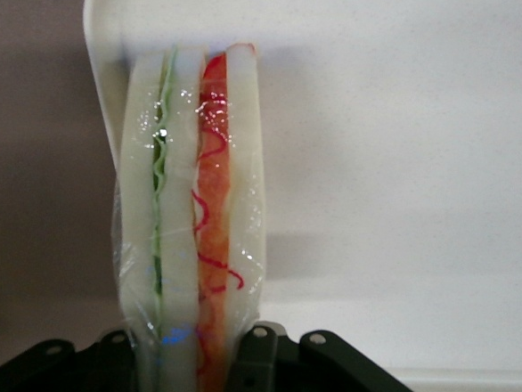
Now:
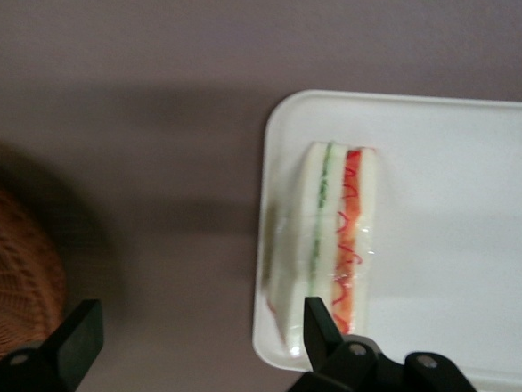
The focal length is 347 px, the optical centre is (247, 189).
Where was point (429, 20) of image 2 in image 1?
out of view
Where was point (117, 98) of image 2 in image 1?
out of view
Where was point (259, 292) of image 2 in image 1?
hidden
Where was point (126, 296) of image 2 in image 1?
out of view
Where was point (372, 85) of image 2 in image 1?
out of view
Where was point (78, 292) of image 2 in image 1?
out of view
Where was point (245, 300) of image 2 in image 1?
hidden
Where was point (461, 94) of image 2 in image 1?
out of view
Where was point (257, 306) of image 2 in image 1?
hidden
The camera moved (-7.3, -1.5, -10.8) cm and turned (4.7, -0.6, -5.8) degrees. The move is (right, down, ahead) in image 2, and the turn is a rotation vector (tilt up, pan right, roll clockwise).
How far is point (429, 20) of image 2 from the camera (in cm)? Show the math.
In image 1: out of view, so can't triangulate
Depth ≈ 22.8 cm
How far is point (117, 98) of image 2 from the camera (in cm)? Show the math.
In image 1: out of view, so can't triangulate
Depth ≈ 27.1 cm
